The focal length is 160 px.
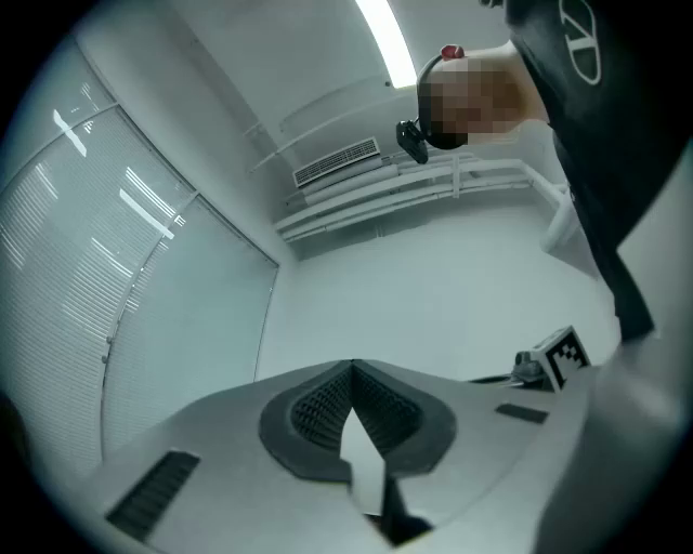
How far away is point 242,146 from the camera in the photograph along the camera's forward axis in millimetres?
1435

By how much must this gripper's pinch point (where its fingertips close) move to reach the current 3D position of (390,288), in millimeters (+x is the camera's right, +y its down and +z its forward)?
(381, 54, 1335)

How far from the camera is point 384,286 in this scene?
58.13 inches

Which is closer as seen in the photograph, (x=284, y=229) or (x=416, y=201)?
(x=416, y=201)

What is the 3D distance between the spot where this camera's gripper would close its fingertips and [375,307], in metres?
1.33

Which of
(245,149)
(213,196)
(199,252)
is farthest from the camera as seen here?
(245,149)

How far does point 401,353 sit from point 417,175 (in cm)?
155.3

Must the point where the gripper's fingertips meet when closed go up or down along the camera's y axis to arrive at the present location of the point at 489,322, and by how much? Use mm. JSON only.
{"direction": "down", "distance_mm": 292}

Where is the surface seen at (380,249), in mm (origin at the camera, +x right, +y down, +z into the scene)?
(360, -294, 1731)

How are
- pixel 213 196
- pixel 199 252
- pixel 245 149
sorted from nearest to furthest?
pixel 199 252 → pixel 213 196 → pixel 245 149

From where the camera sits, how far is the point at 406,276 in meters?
1.44

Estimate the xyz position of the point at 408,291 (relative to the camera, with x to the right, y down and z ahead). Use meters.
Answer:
(0.533, 0.131, 1.361)

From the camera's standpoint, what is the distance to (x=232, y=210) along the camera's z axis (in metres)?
1.31

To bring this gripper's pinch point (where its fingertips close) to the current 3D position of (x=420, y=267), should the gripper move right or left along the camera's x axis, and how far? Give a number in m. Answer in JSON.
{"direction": "right", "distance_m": 0.669}

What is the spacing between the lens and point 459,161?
1.19 metres

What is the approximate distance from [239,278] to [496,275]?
2229 mm

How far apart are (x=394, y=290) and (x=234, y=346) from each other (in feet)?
4.70

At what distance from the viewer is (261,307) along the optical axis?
1.47 metres

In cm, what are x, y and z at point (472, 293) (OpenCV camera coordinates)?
(100.6, 13.9, 112.1)

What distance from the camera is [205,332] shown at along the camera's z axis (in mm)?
908

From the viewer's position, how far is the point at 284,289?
1.80 m

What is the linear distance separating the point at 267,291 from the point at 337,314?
759mm

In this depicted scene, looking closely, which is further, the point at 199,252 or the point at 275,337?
the point at 275,337

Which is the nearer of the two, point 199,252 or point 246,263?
point 199,252

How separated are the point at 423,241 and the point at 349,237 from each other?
905 millimetres

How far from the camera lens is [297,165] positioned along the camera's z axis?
1.71 metres

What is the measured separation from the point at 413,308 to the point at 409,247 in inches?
26.19
